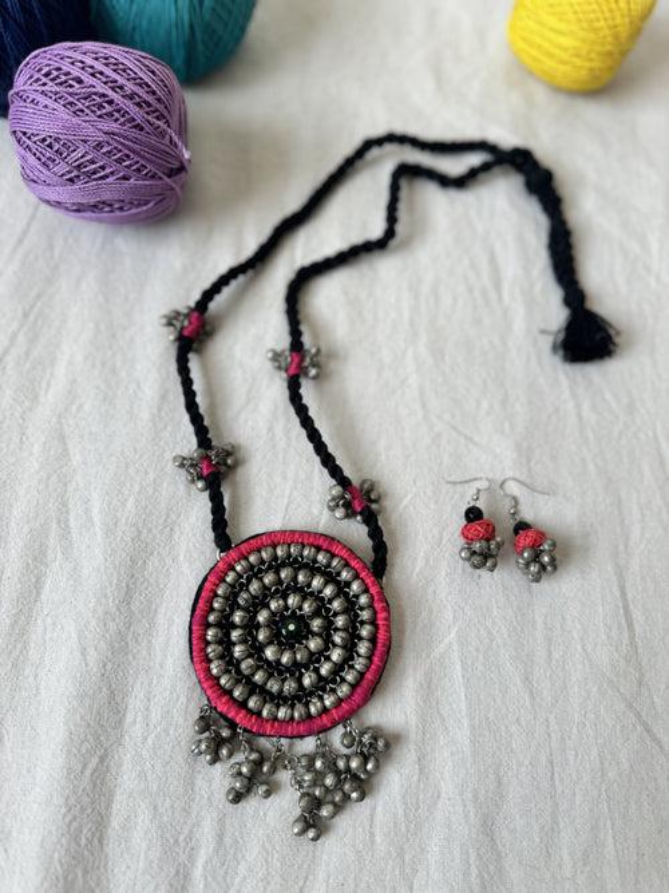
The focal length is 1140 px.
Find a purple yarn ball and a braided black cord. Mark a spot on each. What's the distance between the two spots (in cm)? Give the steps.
Purple yarn ball: pixel (101, 131), depth: about 44.4 cm
Braided black cord: pixel (566, 342), depth: about 48.7 cm
Offset in the image plane: about 20.6 cm
Depth offset = 48.7 - 44.4 = 4.3 cm
Distance = sqrt(offset in the image plane^2 + depth offset^2) = sqrt(20.6^2 + 4.3^2) = 21.0 cm
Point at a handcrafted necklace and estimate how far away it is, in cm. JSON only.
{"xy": [313, 584], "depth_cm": 42.9}
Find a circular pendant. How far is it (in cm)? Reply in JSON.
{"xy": [289, 635], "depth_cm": 42.2}
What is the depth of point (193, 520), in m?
0.44
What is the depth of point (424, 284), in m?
0.51
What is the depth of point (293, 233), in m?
0.51
